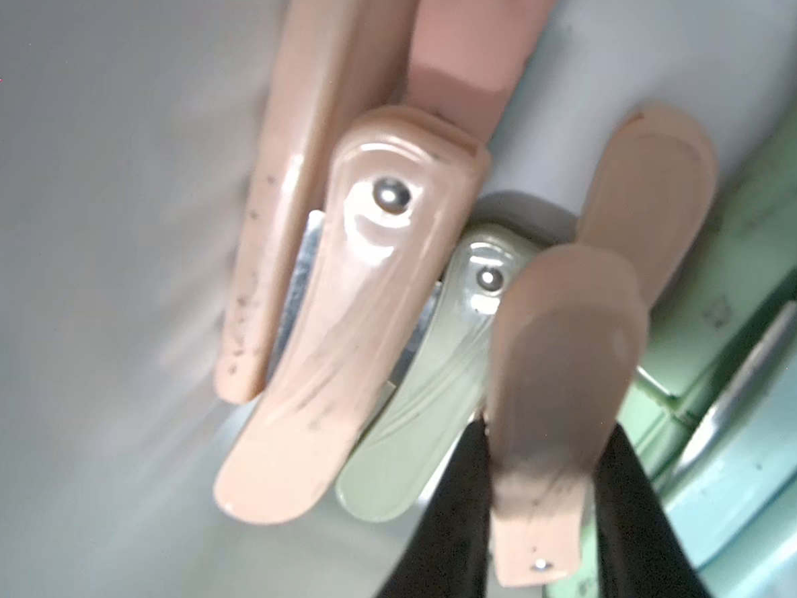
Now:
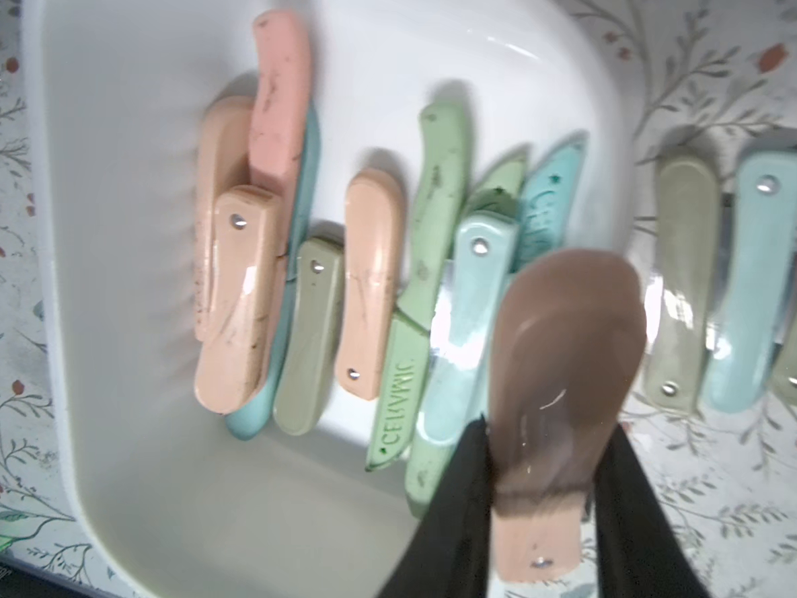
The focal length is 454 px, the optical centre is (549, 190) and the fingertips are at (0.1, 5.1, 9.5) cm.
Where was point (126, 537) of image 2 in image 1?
out of view
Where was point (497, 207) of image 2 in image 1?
out of view
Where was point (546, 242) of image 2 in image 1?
out of view
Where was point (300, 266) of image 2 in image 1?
[451, 273]
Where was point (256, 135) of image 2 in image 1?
out of view
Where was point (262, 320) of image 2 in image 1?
[384, 384]
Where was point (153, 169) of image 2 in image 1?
[196, 41]
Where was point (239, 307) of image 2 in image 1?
[352, 363]
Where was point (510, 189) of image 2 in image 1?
out of view
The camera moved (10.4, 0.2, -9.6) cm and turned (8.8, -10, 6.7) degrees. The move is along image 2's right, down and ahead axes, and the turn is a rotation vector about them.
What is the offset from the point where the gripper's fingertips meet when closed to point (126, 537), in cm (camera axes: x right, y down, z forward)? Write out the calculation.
In image 1: out of view, so can't triangulate
Estimated depth ≈ 17.3 cm
Right of the camera ≈ -16.2 cm
Down from the camera ≈ 12.4 cm
From the fingertips = (right, down, depth) - fingertips = (-16.2, 12.4, 17.3) - (0.1, 5.1, 9.5) = (-16.3, 7.3, 7.8) cm
Would the fingertips close on that exact spot? no
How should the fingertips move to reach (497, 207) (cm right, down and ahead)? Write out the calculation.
In image 1: out of view, so can't triangulate
Estimated depth ≈ 17.0 cm
Right of the camera = (x - centre x) × depth / focal length = (497 - 549) × 17.0 / 454 = -1.9 cm
Down from the camera = (y - centre y) × depth / focal length = (207 - 190) × 17.0 / 454 = 0.6 cm
From the fingertips = (right, down, depth) - fingertips = (-1.9, 0.6, 17.0) - (0.1, 5.1, 9.5) = (-2.0, -4.5, 7.5) cm
Would the fingertips close on that exact spot? no
